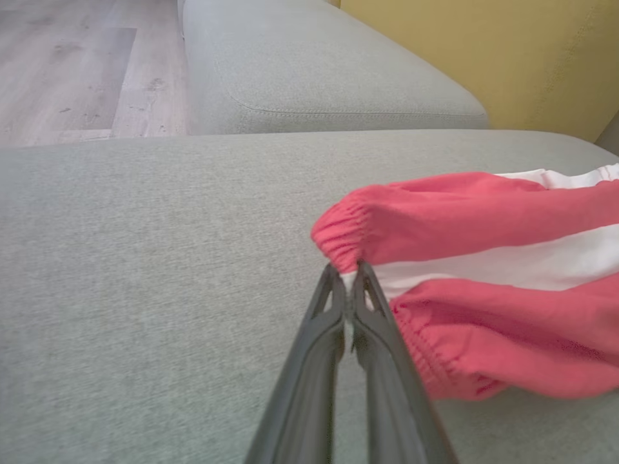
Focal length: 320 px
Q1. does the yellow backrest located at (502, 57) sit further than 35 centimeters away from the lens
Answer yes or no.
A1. Yes.

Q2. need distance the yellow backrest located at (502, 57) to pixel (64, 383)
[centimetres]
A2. 85.4 centimeters.

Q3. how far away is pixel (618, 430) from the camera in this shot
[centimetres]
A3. 14.3 centimeters.

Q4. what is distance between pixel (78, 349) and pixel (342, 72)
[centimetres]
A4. 57.1 centimeters.

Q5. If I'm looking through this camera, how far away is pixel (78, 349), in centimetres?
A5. 15.2 centimeters.

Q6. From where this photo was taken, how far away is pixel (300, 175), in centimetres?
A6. 27.7 centimeters.

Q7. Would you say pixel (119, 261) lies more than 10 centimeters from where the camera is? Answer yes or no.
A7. Yes.

